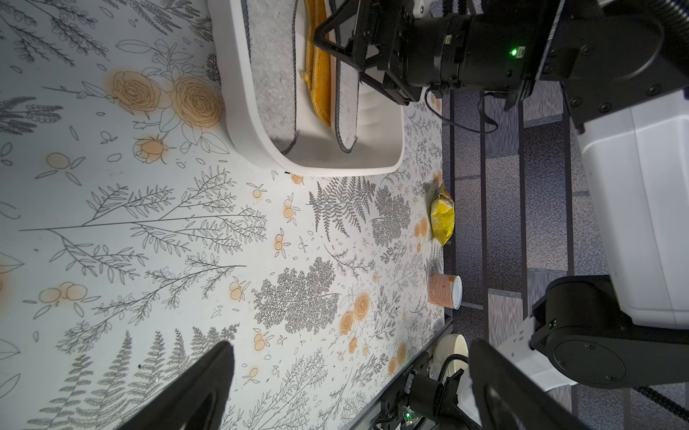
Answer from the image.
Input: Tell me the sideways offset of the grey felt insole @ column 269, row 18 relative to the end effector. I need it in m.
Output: 0.072 meters to the left
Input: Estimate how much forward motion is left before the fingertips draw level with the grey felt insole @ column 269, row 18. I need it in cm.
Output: ~21.2 centimeters
